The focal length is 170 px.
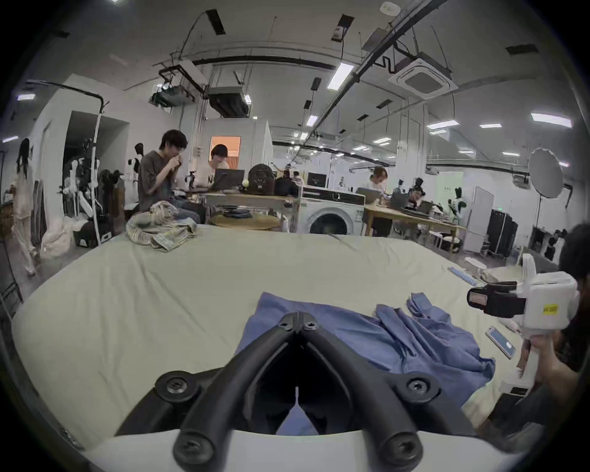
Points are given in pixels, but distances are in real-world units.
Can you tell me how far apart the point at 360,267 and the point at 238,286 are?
0.471 meters

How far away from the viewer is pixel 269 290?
1.525 ft

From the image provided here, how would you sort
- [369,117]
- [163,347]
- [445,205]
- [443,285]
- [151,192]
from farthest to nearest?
[369,117] → [445,205] → [151,192] → [443,285] → [163,347]

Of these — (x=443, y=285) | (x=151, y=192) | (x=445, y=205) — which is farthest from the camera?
(x=445, y=205)

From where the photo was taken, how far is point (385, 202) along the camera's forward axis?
6.772ft

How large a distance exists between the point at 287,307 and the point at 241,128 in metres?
6.478

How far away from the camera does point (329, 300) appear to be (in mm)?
450

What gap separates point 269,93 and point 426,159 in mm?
6703

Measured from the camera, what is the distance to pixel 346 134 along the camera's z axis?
24.357ft

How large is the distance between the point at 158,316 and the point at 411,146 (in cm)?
765.1

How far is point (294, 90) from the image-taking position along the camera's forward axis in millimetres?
5363

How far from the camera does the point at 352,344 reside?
0.951ft

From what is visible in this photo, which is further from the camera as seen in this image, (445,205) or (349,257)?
(445,205)

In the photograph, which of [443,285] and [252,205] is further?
[252,205]

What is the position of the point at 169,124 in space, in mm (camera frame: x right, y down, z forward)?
(-4013, -3583, 3855)

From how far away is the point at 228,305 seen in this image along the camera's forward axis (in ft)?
1.242

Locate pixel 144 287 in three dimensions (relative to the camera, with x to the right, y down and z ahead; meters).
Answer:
(-0.409, 0.138, 0.347)

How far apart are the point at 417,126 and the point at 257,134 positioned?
20.042 feet

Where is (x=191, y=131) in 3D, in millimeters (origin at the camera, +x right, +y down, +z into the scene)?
(-3383, -3445, 4419)

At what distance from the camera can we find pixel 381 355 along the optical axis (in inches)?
10.21

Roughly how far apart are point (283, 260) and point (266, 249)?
4.61 inches

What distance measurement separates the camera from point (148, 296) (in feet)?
1.062

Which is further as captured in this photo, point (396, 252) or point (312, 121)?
point (312, 121)
